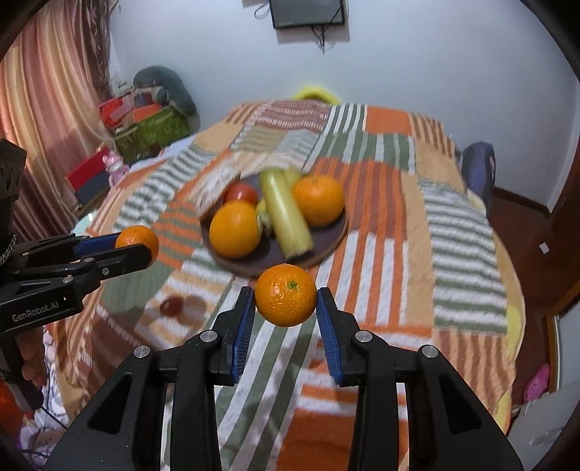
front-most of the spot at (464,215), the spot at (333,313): The spot at (333,313)
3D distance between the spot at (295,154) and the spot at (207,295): 316 mm
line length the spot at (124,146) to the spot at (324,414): 1839 mm
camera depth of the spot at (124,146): 1243 mm
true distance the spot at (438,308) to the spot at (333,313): 178 mm
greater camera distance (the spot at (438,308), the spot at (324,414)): The spot at (438,308)
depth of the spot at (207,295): 230 mm
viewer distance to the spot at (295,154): 419 mm
